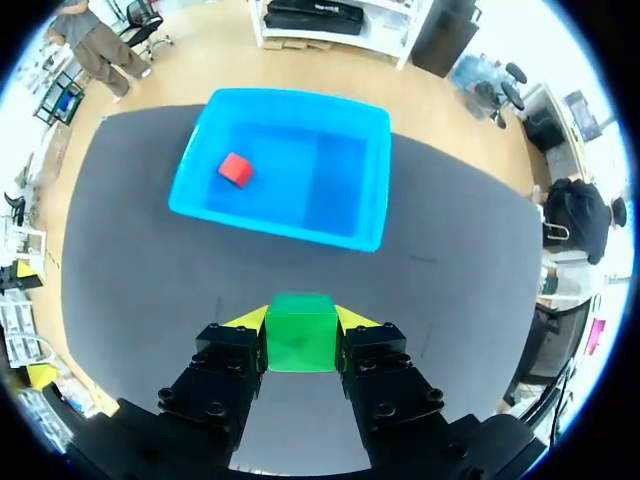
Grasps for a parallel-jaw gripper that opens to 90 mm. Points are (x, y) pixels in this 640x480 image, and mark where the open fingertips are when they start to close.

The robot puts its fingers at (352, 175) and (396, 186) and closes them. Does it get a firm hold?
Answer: Yes

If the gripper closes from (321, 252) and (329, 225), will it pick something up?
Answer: No

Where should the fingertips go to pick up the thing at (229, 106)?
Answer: [[274, 246], [281, 219]]

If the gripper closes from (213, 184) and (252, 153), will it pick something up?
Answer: No

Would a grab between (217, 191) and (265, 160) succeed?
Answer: No

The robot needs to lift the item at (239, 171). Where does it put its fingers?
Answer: [[225, 198], [253, 152]]

